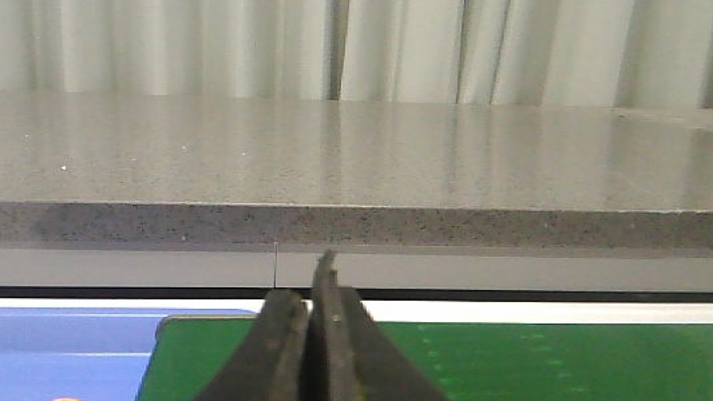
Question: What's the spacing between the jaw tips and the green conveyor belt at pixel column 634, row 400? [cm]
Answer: It measures 31.9 cm.

